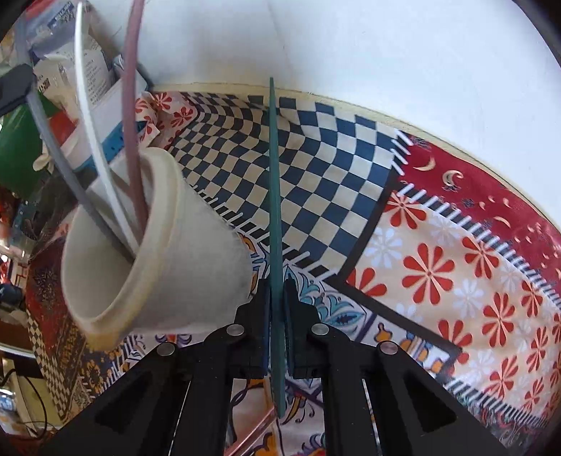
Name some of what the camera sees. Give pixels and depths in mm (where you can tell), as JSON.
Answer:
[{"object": "patterned cloth", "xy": [440, 245], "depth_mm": 119}, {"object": "green chopstick", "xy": [274, 173]}, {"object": "cup", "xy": [193, 267], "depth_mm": 80}]

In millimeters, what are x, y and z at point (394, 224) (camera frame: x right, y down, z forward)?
(76, -2, 133)

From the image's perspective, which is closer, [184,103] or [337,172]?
[337,172]

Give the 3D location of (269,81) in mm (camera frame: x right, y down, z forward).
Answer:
(-8, -120, 153)

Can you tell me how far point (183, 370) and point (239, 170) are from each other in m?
0.158

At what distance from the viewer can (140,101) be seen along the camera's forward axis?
20.5cm

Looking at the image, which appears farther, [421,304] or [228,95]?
[228,95]

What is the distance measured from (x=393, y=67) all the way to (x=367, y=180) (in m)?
0.084

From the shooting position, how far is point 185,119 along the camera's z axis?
0.822 feet

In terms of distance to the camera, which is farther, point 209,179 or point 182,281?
point 209,179

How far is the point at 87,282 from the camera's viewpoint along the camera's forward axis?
8.3 centimetres

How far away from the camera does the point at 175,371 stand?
57mm

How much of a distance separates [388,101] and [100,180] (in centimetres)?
17.3

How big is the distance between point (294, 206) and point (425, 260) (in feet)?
0.320

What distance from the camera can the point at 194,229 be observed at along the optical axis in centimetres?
8.0

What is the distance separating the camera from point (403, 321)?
11.0cm

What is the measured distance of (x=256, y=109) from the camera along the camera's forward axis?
0.177 m

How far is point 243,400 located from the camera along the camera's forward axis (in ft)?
0.364
